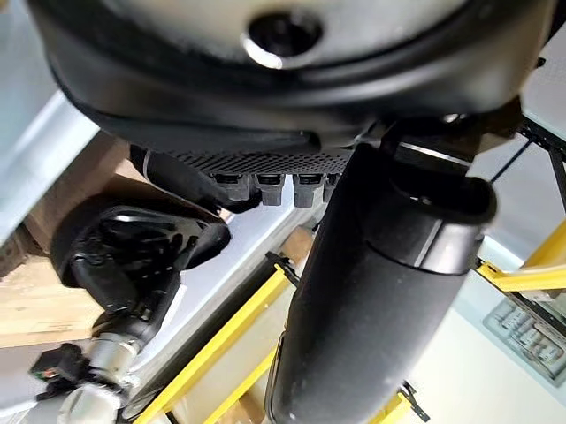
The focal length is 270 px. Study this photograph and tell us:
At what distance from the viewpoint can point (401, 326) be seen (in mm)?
68

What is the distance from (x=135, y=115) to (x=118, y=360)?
1.183ft

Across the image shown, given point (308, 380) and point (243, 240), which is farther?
point (243, 240)

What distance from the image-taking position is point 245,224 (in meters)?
0.560

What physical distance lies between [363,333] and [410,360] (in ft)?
0.057

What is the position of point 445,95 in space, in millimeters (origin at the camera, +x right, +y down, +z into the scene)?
(27, -23, 49)

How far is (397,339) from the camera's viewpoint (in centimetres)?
7.0

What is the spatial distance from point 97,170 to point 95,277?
0.128m

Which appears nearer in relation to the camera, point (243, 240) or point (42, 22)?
point (42, 22)

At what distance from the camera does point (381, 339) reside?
2.78 inches

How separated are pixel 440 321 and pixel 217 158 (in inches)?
3.35

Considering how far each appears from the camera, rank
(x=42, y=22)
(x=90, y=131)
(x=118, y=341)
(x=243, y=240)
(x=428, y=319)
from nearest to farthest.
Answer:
(x=42, y=22) → (x=428, y=319) → (x=90, y=131) → (x=118, y=341) → (x=243, y=240)

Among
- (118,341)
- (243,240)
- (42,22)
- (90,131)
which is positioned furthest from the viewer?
(243,240)

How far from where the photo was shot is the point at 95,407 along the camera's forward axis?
0.288m

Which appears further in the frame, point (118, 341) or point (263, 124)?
point (118, 341)

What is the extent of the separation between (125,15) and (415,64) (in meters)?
0.049

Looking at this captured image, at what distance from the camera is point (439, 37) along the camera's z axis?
4.1 cm

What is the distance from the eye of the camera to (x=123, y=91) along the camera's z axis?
51 millimetres

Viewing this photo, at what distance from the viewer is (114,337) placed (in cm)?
32.3

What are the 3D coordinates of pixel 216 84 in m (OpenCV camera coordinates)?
(-0.014, -0.025, 0.049)

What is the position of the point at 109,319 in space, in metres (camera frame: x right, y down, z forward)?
(-0.233, 0.120, 0.338)

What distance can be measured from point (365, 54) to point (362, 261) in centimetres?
4.2

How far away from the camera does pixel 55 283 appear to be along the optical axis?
1.146 ft
